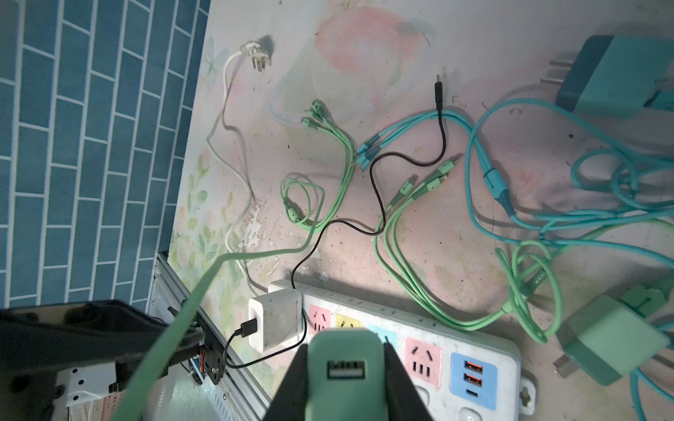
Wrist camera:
For the log: distance between the spot at (166,266) and the spot at (384,285), in cm? 64.5 centimetres.
Is the spot at (481,24) set back farther from the camera than the spot at (568,308)? (Y/N) Y.
From where the camera stands, is the spot at (384,285) or the spot at (306,18) closer? The spot at (384,285).
What is the depth value of the spot at (166,266), in cm? 64.5 centimetres.
Quick one: depth of the spot at (312,70), in cm? 35.3 centimetres.
Guess how far the spot at (285,219) is from the lens. Give it in cm. 37.8 centimetres.
Work out how far the spot at (481,24) is from the spot at (285,219). Give it in cm. 32.1 centimetres.
